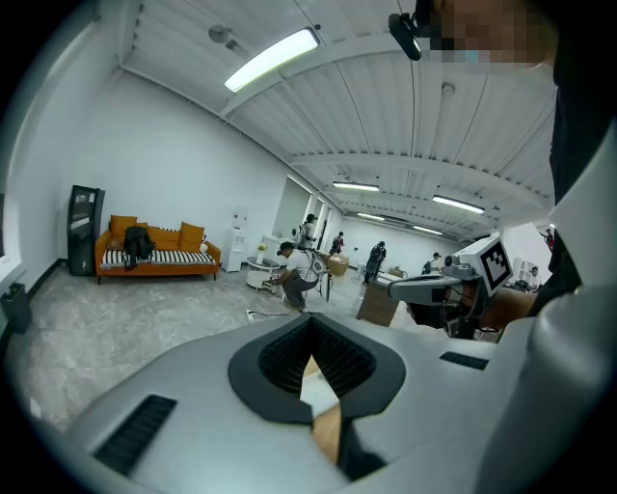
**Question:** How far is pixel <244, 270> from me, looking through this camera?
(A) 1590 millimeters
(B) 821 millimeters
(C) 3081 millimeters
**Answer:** C

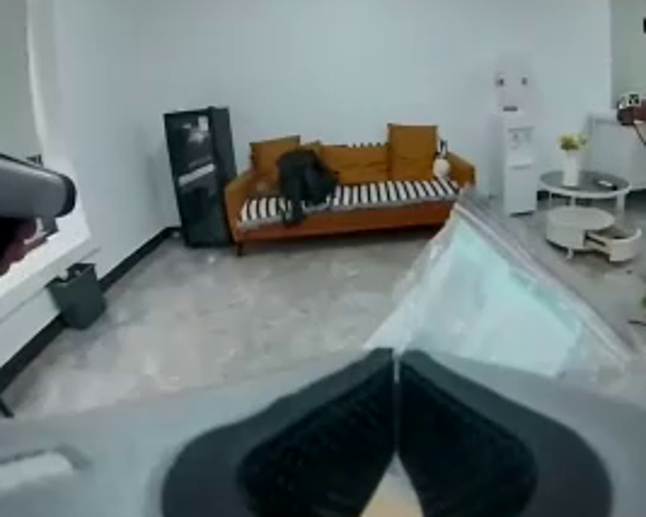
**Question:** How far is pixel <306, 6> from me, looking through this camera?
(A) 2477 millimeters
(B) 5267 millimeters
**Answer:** A

